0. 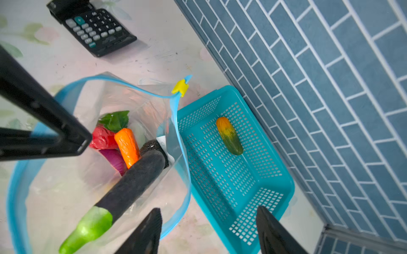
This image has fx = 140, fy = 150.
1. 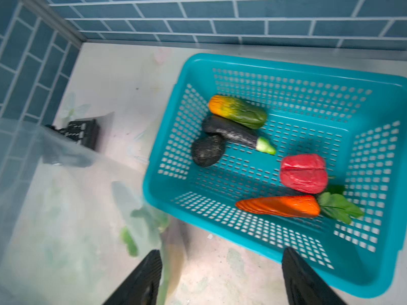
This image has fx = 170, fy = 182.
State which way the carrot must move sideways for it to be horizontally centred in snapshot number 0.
right
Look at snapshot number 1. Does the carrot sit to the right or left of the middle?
right
